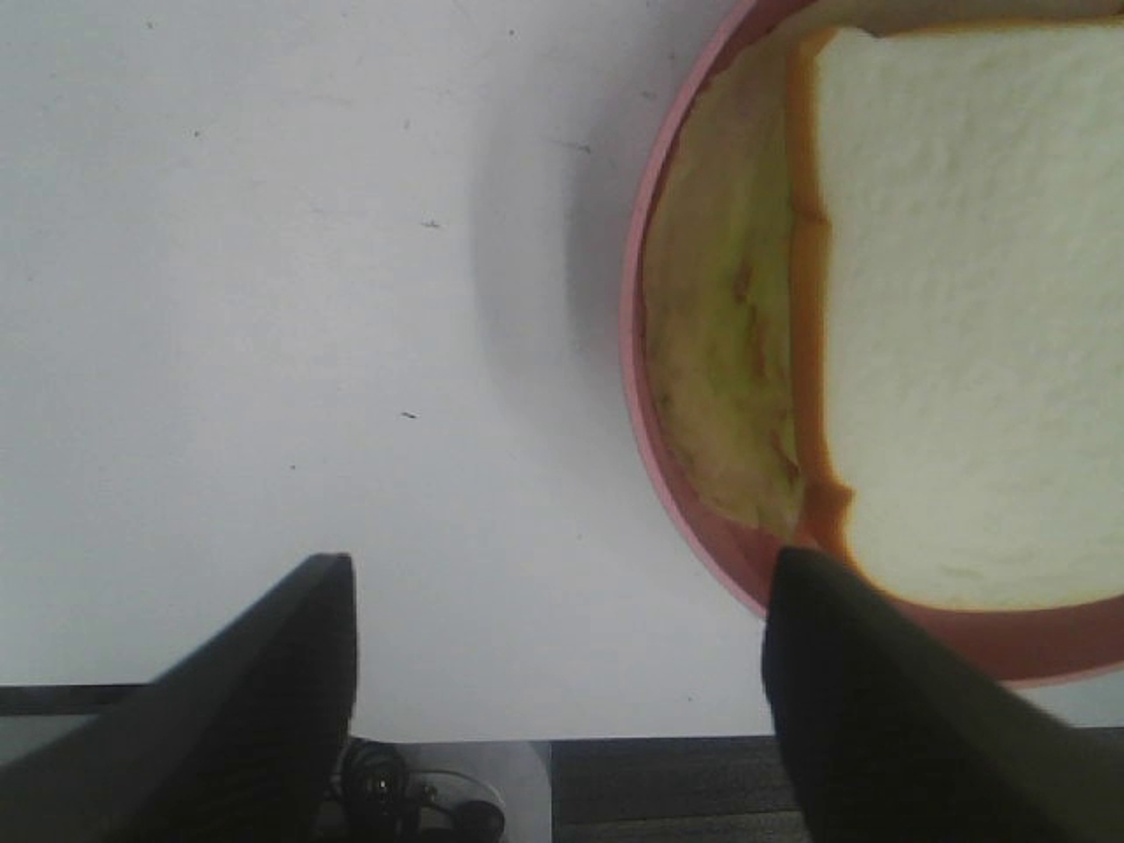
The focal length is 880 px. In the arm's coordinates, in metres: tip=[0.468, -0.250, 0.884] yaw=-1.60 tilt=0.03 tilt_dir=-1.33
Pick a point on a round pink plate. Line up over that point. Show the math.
Round pink plate: at (636, 371)
Where the gripper would land: (538, 338)
Error right in the image ≈ 0.023 m
Error up in the image ≈ 0.000 m
Image right, in the arm's axes = (cos(yaw), sin(yaw)) = (cos(-1.60), sin(-1.60)) = (-0.029, -1.000)
Image up, in the arm's axes = (-sin(yaw), cos(yaw)) = (1.000, -0.029)
Move = error right × image right + error up × image up = 0.023 × (-0.029, -1.000) + 0.000 × (1.000, -0.029) = (-0.001, -0.023) m
Target = tip + move = (0.468, -0.250) + (-0.001, -0.023) = (0.467, -0.273) m
Length of the move = √((-0.001)² + (-0.023)²) = 0.023 m
Lined up already (within 0.02 m)? 0.023 ≥ 0.02, so no
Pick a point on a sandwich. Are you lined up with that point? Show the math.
Sandwich: at (966, 299)
Where the gripper would land: (538, 338)
Error right in the image ≈ 0.090 m
Error up in the image ≈ 0.025 m
Image right, in the arm's axes = (cos(yaw), sin(yaw)) = (cos(-1.60), sin(-1.60)) = (-0.029, -1.000)
Image up, in the arm's axes = (-sin(yaw), cos(yaw)) = (1.000, -0.029)
Move = error right × image right + error up × image up = 0.090 × (-0.029, -1.000) + 0.025 × (1.000, -0.029) = (0.022, -0.091) m
Target = tip + move = (0.468, -0.250) + (0.022, -0.091) = (0.490, -0.341) m
Length of the move = √(0.022² + (-0.091)²) = 0.094 m
Lined up (within 0.02 m)? 0.094 ≥ 0.02, so no
